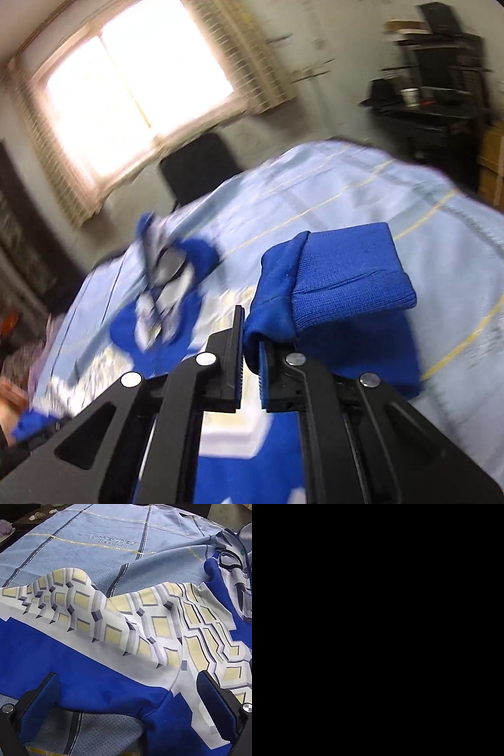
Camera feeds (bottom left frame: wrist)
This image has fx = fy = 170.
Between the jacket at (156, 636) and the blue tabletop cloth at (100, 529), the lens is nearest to the jacket.
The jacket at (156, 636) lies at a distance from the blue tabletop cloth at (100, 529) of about 25.3 cm.
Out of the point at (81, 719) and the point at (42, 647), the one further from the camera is the point at (42, 647).
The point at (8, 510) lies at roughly 100.1 cm from the camera.
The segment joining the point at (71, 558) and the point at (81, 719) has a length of 21.1 cm.
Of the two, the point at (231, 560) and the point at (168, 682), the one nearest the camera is the point at (168, 682).
